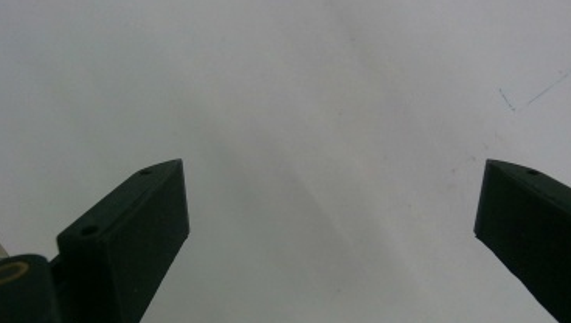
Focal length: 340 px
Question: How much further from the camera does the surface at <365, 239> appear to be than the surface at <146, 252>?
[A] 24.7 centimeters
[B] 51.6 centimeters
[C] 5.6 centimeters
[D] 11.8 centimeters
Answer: [D] 11.8 centimeters

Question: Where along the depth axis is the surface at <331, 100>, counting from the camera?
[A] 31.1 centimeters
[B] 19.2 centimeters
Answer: [B] 19.2 centimeters

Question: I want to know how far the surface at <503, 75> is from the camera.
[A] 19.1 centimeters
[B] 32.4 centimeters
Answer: [A] 19.1 centimeters

